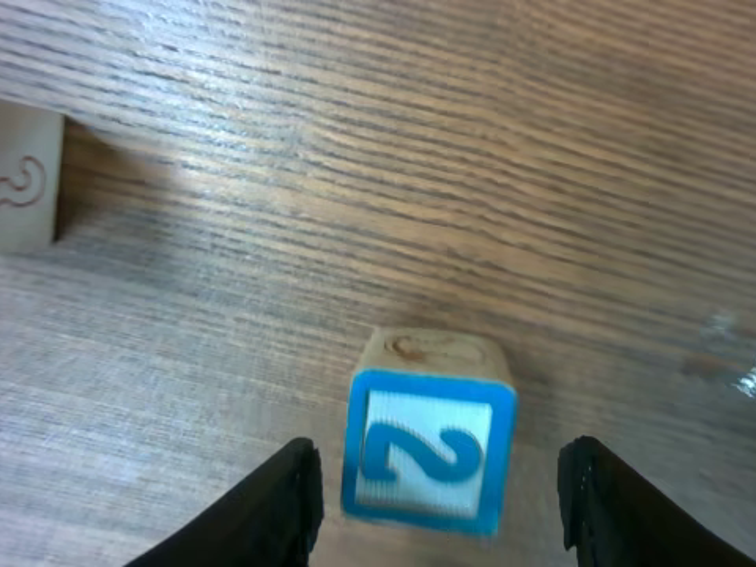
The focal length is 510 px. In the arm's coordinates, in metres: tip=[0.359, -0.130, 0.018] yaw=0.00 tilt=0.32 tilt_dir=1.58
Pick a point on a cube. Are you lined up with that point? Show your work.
Cube: pixel (432, 392)
Going straight down, the gripper lands at: (443, 465)
Offset right in the picture ~ -0.002 m
Offset up in the picture ~ 0.016 m
Picture right, in the arm's axes = (cos(yaw), sin(yaw)) = (cos(0.00), sin(0.00)) = (1.000, 0.000)
Picture up, in the arm's axes = (-sin(yaw), cos(yaw)) = (0.000, 1.000)
Move = offset right * picture right + offset up * picture up = -0.002 * (1.000, 0.000) + 0.016 * (0.000, 1.000) = (-0.002, 0.016) m
Target = tip + move = (0.359, -0.130) + (-0.002, 0.016) = (0.357, -0.114) m
Distance to move = sqrt((-0.002)**2 + 0.016**2) = 0.016 m
Lined up (within 0.02 m)? 0.016 < 0.02, so yes
